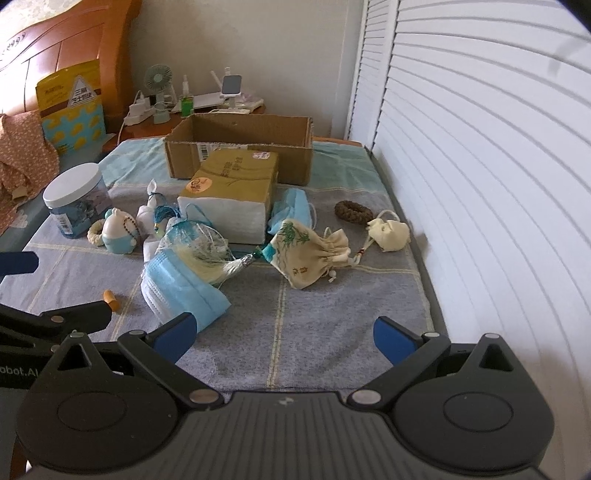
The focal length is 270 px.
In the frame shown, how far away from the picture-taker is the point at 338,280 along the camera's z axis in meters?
0.273

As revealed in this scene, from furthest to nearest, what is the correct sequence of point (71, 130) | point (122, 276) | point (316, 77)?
point (316, 77) > point (71, 130) > point (122, 276)

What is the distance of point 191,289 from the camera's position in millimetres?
223

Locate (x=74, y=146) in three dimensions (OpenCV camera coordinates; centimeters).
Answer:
(-73.8, -37.0, 69.0)

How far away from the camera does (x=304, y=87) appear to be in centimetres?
91.9

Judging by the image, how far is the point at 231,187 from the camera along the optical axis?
0.923ft

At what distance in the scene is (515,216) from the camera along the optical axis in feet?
0.513

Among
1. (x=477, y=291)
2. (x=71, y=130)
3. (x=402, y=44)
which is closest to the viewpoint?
(x=477, y=291)

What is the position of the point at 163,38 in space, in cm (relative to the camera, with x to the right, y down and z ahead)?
(-47.9, -83.8, 74.7)

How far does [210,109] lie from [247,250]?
0.801m

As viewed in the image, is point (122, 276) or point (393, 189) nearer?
point (122, 276)

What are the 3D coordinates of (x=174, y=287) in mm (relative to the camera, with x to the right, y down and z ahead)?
(-95, 30, 220)

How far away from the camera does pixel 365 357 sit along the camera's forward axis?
0.701 feet

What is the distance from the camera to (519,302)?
147 mm

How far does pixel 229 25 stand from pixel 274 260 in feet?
3.283

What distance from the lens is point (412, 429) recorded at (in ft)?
0.134

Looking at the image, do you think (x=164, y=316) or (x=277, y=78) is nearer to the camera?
(x=164, y=316)

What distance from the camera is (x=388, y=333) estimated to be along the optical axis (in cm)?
11.6

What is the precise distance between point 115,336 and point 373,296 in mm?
254

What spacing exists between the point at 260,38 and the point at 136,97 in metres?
0.507

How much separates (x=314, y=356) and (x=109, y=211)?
0.879 feet

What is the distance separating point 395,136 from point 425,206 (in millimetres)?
174
